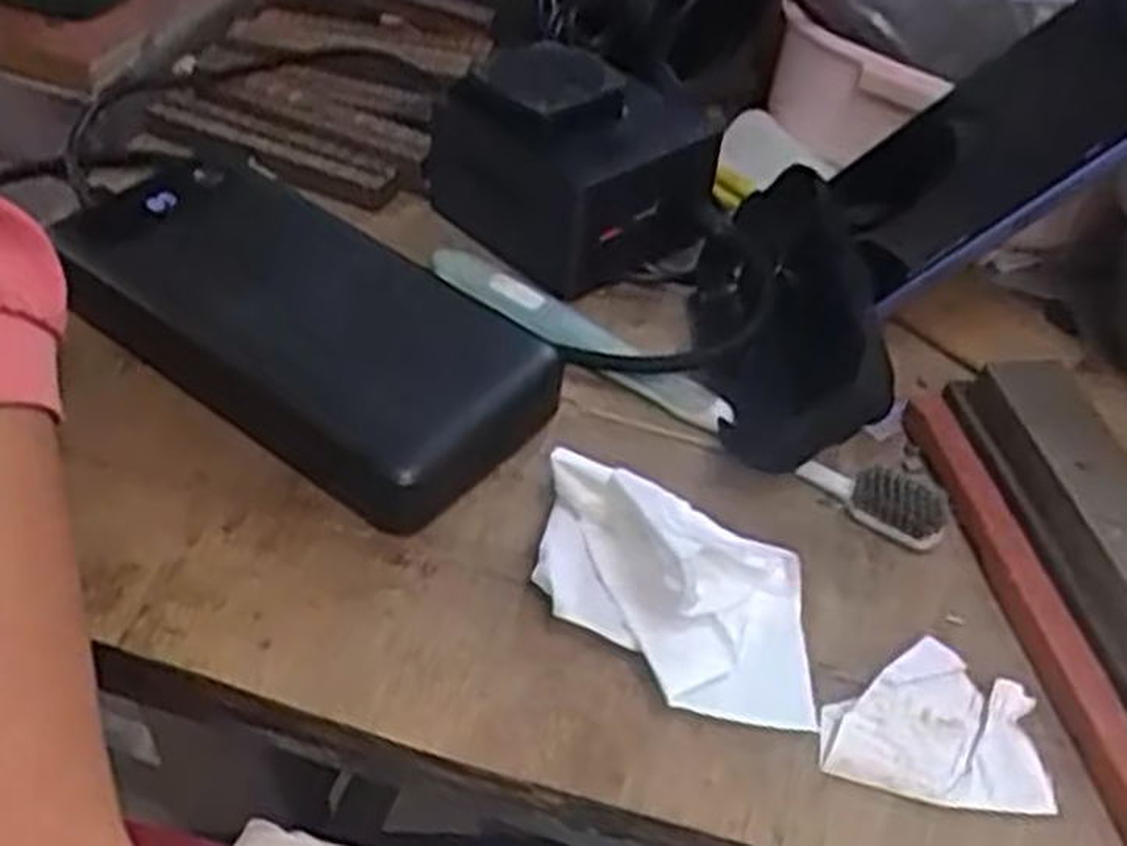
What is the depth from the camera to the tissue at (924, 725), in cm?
29.4
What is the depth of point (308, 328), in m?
0.344
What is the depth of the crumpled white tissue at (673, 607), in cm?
30.1
